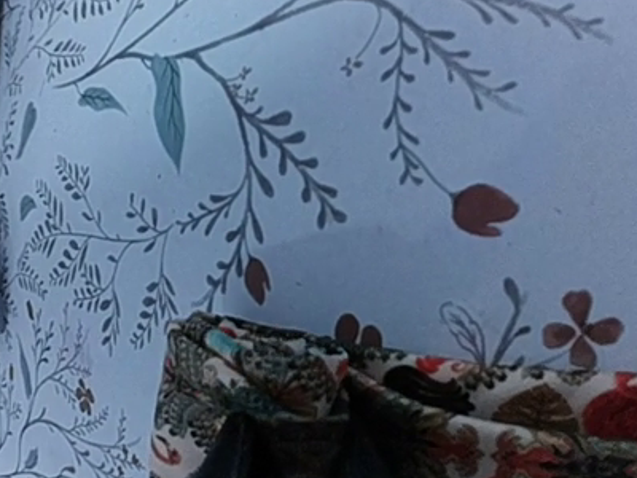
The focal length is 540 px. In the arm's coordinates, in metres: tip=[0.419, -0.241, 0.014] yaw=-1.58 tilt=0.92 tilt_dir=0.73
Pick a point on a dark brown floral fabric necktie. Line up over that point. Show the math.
Dark brown floral fabric necktie: pixel (556, 438)
Spot straight below the gripper: (338, 420)
Offset right in the picture ≈ 0.047 m
Offset up in the picture ≈ 0.005 m (measured parallel to the ground, though from here the point appears below the landing spot)
Picture right, in the arm's axes = (cos(yaw), sin(yaw)) = (cos(-1.58), sin(-1.58)) = (-0.009, -1.000)
Picture up, in the arm's axes = (-sin(yaw), cos(yaw)) = (1.000, -0.009)
Move = offset right × picture right + offset up × picture up = 0.047 × (-0.009, -1.000) + 0.005 × (1.000, -0.009) = (0.005, -0.047) m
New position = tip + move = (0.419, -0.241) + (0.005, -0.047) = (0.424, -0.288) m
Distance to move = √(0.005² + (-0.047)²) = 0.047 m
Lined up before the move (within 0.02 m)? 0.047 ≥ 0.02, so no
